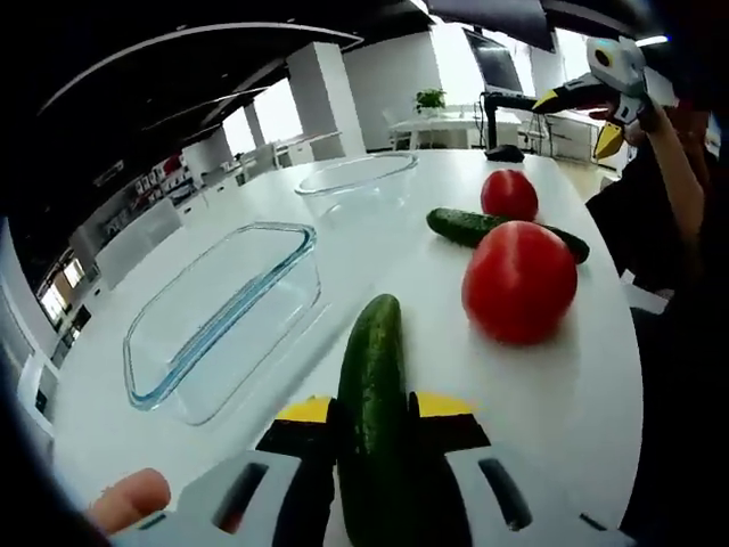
Operator: What's the camera depth reading for the point at [370, 365]?
Robot: Around 4.2 inches
Operator: please estimate depth for the point at [275, 169]
Robot: Around 91.9 inches
Operator: The point at [480, 229] or the point at [188, 149], which one's closer?
Robot: The point at [480, 229]
Operator: Please verify whether the lens is less than 1.7 inches from the point at [556, 299].
Robot: No
Operator: Where along the depth axis is the point at [513, 206], counting from the camera?
Robot: Around 8.0 inches
Operator: What's the distance from my viewpoint to the point at [433, 253]?
Robot: Around 8.8 inches
Operator: In the actual world, the point at [513, 206] is how far from the point at [275, 169]?
Robot: Around 106.6 inches
